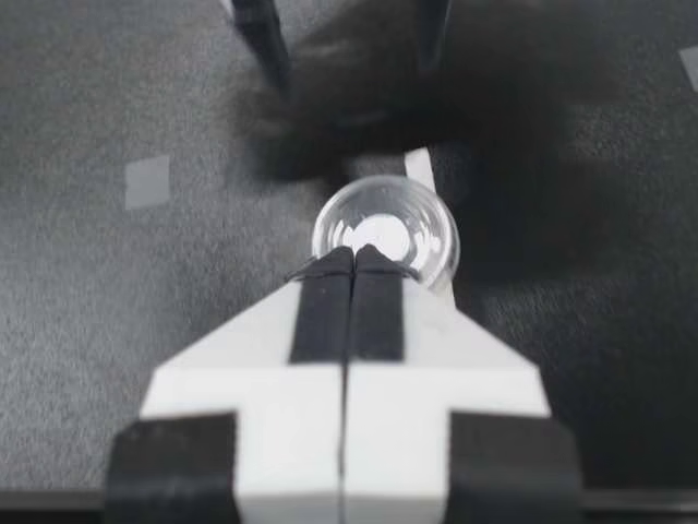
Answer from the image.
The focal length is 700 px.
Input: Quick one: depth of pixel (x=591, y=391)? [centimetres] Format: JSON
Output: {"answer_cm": 21.8}
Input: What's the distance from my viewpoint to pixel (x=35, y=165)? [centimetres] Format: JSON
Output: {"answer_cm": 29.7}
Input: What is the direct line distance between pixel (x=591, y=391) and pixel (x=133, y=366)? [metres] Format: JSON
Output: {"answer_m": 0.158}
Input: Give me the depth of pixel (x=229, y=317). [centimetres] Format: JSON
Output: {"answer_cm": 25.2}
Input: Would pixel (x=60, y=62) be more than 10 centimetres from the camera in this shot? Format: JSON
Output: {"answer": true}
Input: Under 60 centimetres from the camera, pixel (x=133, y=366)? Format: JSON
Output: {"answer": true}
